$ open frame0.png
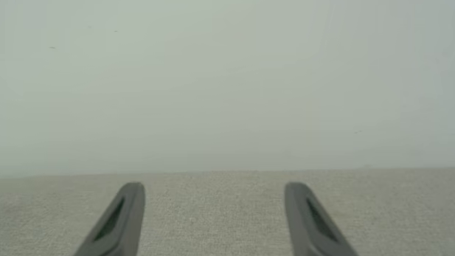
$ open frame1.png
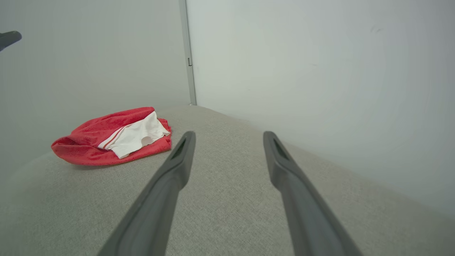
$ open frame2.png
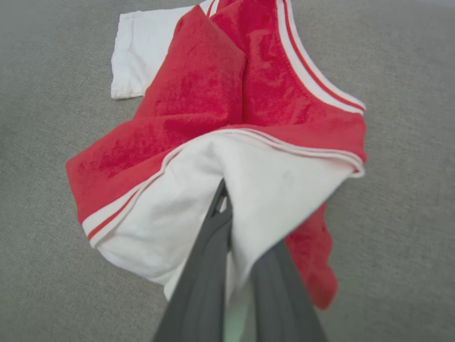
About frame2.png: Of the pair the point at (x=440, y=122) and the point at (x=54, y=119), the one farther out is the point at (x=54, y=119).
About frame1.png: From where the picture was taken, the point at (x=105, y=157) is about 333 millimetres away.
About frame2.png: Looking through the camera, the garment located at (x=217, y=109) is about 174 millimetres away.
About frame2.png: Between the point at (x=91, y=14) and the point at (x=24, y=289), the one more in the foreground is the point at (x=24, y=289).
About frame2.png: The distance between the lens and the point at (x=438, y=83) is 186 millimetres.
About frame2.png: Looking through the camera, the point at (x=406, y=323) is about 133 millimetres away.
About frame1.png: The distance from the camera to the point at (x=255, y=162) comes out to 340 millimetres.
